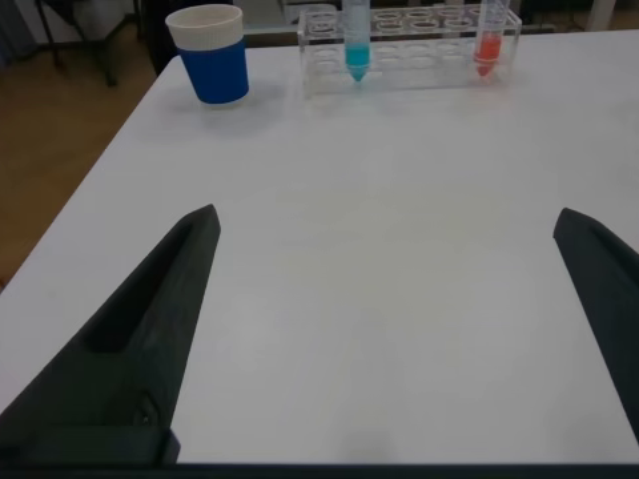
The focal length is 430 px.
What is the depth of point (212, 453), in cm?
21.8
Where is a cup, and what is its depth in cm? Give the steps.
Pixel: (222, 84)
Opposite edges: (182, 57), (244, 52)
Size in pixels = √((244 - 182)² + (57 - 52)²) = 62 px
Physical size ≈ 6.4 cm
Distance = focal length · physical size / size in pixels = 430 · 6.4 / 62 = 44.4 cm
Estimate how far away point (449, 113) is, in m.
0.459
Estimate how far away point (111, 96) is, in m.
2.207
